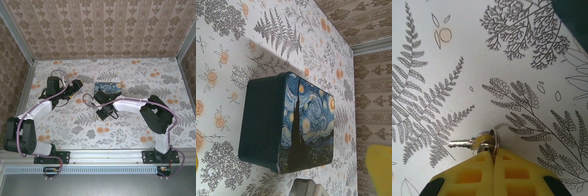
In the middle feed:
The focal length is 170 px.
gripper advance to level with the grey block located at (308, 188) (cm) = 4.9
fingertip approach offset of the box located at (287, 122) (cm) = 10.6
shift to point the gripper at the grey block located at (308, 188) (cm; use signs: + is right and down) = (3.0, 10.1)
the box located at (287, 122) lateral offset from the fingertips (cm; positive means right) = 1.0
